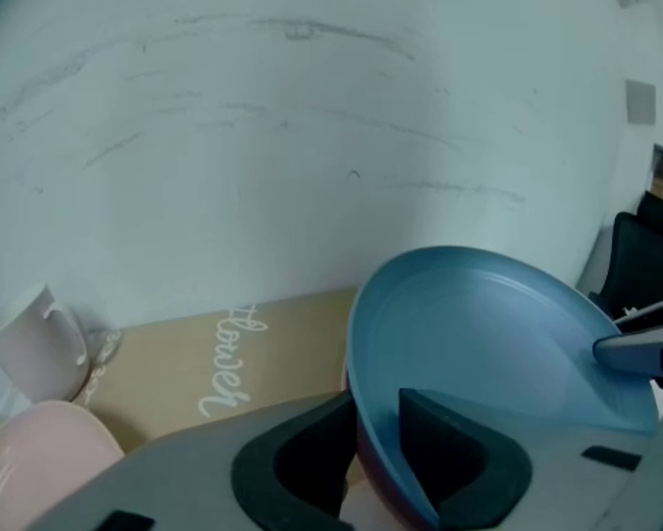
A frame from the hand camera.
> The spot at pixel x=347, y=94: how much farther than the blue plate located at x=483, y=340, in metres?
0.05 m.
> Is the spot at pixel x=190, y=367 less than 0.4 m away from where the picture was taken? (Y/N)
Y.
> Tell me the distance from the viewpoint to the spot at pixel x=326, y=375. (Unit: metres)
0.16 m.
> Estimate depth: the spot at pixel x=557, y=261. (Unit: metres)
0.46 m.
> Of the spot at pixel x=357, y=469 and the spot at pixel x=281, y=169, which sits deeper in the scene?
The spot at pixel x=281, y=169.
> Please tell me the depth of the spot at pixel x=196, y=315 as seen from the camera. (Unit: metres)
0.23 m.
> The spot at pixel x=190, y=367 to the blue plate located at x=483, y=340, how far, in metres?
0.25 m.
